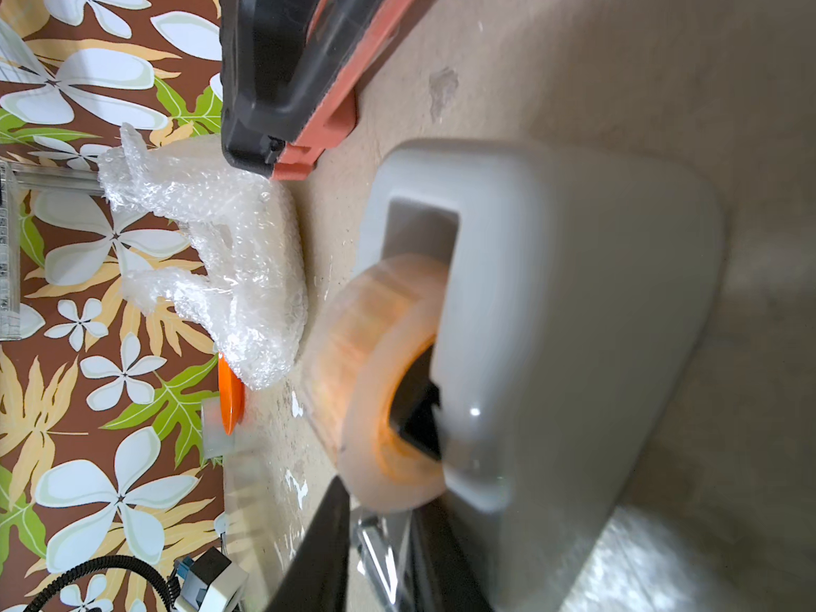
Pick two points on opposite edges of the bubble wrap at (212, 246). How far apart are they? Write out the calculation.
Real span ≈ 17.5 cm
Endpoints: (99, 165), (306, 313)
Span in the image = √((306 − 99)² + (313 − 165)²) = 254 px
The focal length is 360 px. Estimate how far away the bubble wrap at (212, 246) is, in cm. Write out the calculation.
Depth = focal length × real span / span in the image = 360 × 17.5 / 254 = 24.8 cm
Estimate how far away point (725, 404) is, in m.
0.067
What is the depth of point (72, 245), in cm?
71.6
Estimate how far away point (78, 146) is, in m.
0.613
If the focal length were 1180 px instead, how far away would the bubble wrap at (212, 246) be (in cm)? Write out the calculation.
Depth = focal length × real span / span in the image = 1180 × 17.5 / 254 = 81.3 cm
